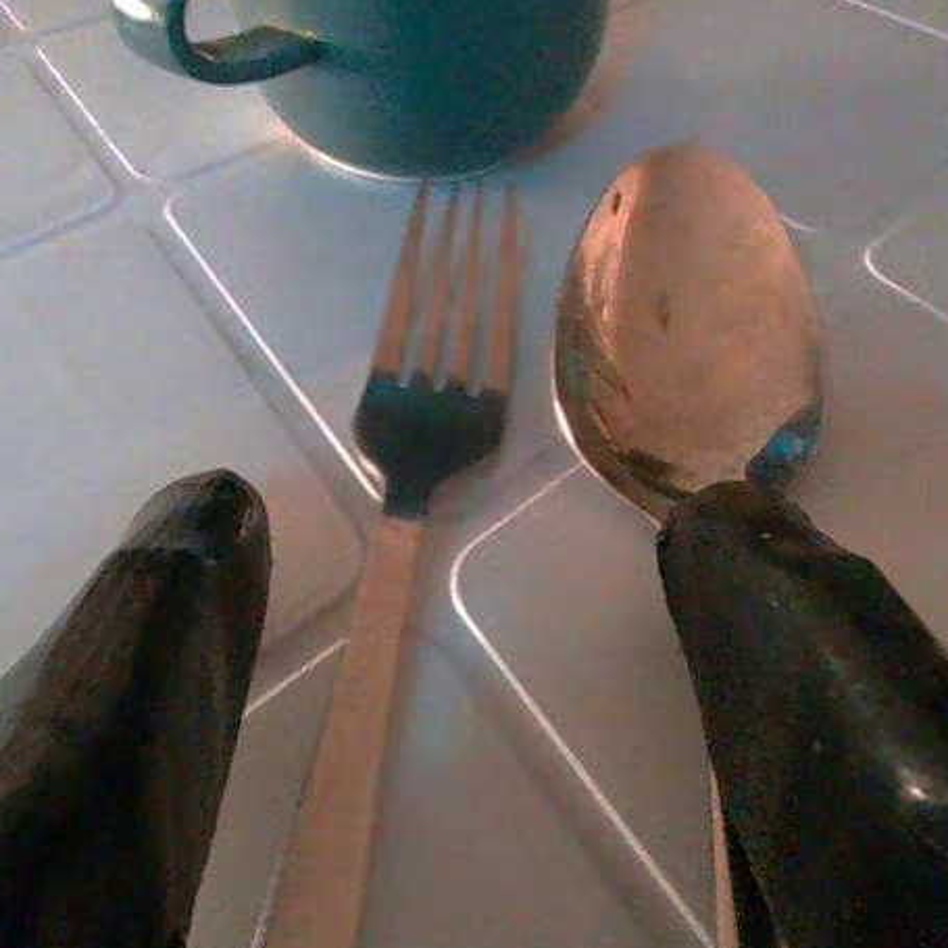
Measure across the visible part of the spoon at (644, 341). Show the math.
Real size ≈ 3.9 cm
Endpoints: (554, 370), (808, 290)
Size in pixels = sqrt((808 - 554)^2 + (370 - 290)^2) = 266 px
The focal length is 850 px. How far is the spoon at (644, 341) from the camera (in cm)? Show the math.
Distance = focal length * real size / size in pixels = 850 * 3.9 / 266 = 12.5 cm
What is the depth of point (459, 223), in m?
0.166
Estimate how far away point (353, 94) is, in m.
0.160
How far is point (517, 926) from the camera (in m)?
0.088
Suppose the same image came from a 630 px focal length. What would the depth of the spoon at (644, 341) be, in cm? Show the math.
Distance = focal length * real size / size in pixels = 630 * 3.9 / 266 = 9.2 cm
